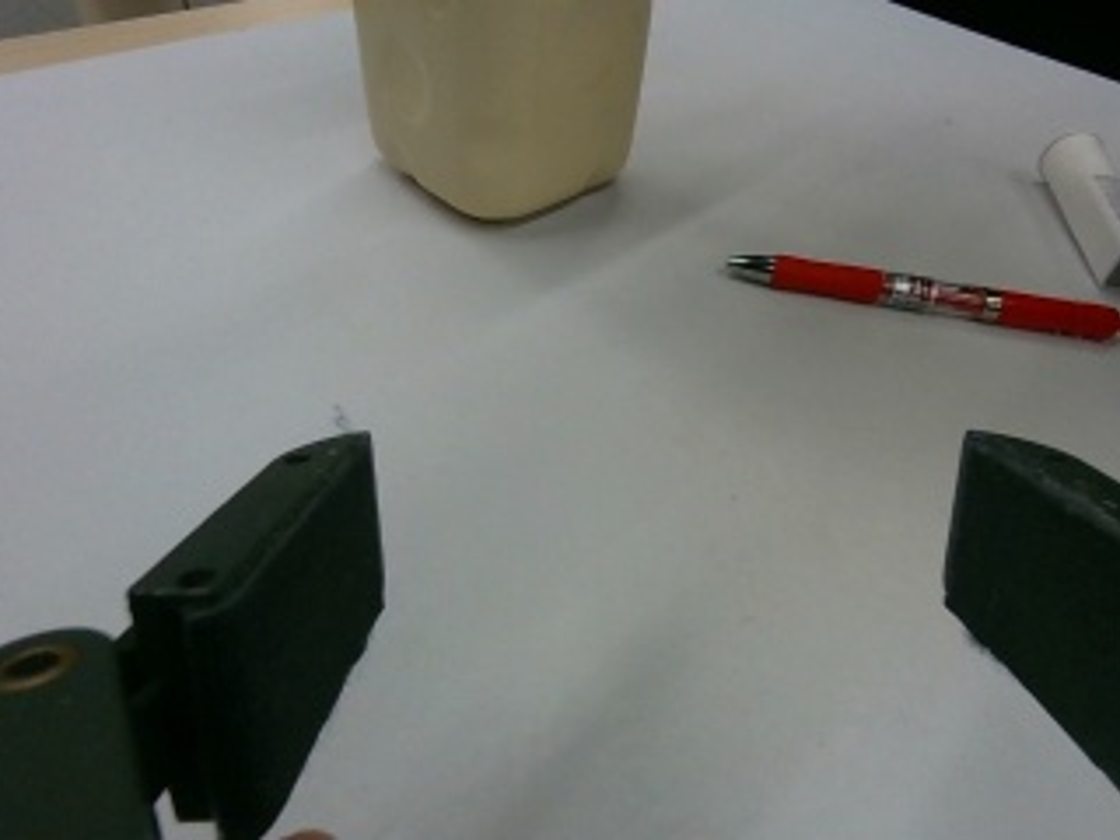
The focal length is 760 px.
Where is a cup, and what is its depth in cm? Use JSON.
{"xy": [502, 96], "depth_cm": 24.5}
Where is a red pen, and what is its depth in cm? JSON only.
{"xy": [932, 295], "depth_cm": 27.1}
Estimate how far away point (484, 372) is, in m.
0.233
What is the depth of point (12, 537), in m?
0.176
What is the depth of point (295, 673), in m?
0.074
